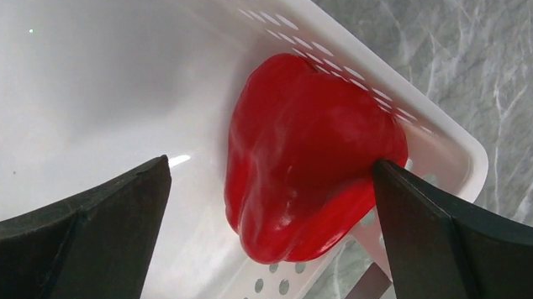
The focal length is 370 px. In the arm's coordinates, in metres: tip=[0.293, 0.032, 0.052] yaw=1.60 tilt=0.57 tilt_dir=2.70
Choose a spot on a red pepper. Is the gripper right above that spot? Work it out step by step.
Red pepper: at (312, 129)
Spot straight below the gripper: (271, 167)
Error right in the image ≈ 0.014 m
Error up in the image ≈ 0.020 m
Image right, in the arm's axes = (cos(yaw), sin(yaw)) = (cos(1.60), sin(1.60)) = (-0.029, 1.000)
Image up, in the arm's axes = (-sin(yaw), cos(yaw)) = (-1.000, -0.029)
Move = error right · image right + error up · image up = 0.014 · (-0.029, 1.000) + 0.020 · (-1.000, -0.029) = (-0.020, 0.013) m
Goal = tip + move = (0.293, 0.032) + (-0.020, 0.013) = (0.273, 0.045) m
Length of the move = √((-0.020)² + 0.013²) = 0.024 m
Lined up (within 0.02 m)? 0.024 ≥ 0.02, so no
